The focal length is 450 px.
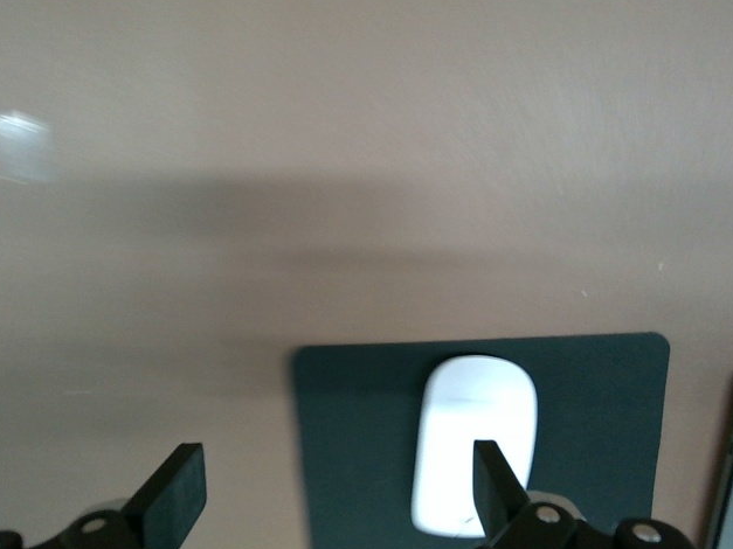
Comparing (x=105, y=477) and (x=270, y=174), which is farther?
(x=105, y=477)

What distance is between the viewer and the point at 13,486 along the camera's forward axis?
0.277 meters

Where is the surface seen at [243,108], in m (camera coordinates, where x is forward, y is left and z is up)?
(0.220, 0.060, 0.081)

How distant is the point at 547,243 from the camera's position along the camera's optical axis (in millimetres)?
230

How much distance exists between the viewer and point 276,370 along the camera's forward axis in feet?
0.828

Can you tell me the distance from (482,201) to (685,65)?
0.110 metres

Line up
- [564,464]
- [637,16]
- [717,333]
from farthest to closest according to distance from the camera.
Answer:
1. [564,464]
2. [717,333]
3. [637,16]

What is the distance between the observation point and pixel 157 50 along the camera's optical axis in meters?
0.215

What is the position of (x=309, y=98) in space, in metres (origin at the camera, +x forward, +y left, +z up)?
(0.218, 0.027, 0.084)

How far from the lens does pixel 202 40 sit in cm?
21.4

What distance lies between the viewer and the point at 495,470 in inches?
4.98

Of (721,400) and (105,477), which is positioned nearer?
(721,400)

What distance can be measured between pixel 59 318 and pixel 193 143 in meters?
0.125

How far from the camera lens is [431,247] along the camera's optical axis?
0.232 meters

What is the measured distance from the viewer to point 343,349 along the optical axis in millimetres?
248

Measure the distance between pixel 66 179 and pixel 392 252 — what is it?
171mm

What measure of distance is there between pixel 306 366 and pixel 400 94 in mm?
149

